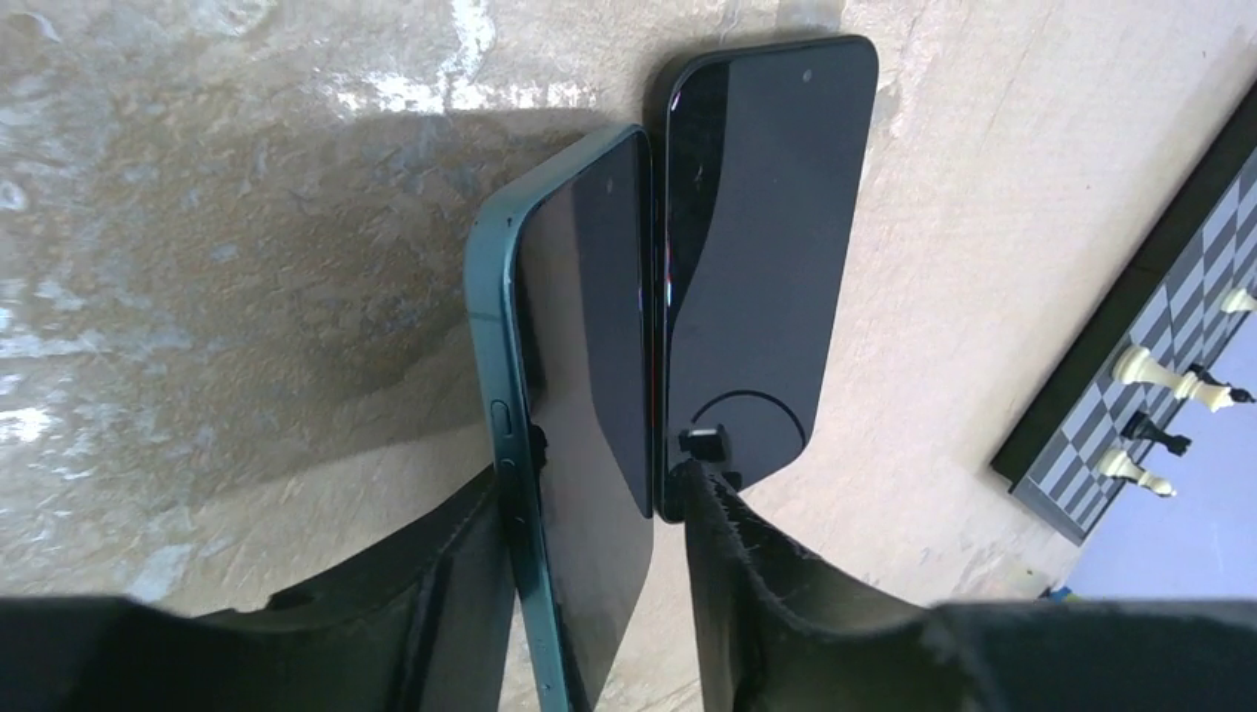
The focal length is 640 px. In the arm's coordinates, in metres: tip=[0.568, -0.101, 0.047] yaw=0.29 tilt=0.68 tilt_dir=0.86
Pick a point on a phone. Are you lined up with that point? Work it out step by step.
Phone: pixel (756, 110)
Spot straight below the gripper: (604, 466)
Offset right in the picture: about 0.056 m
Offset up in the picture: about 0.073 m
Picture right, in the arm's axes = (cos(yaw), sin(yaw)) = (cos(0.29), sin(0.29)) = (0.958, 0.286)
Picture up, in the arm's axes = (-sin(yaw), cos(yaw)) = (-0.286, 0.958)
Move = offset right * picture right + offset up * picture up = 0.056 * (0.958, 0.286) + 0.073 * (-0.286, 0.958) = (0.033, 0.086) m
Target = tip + move = (0.568, -0.101) + (0.033, 0.086) = (0.601, -0.015) m
Length of the move = sqrt(0.033^2 + 0.086^2) = 0.092 m
Lined up (within 0.02 m)? 0.092 >= 0.02, so no
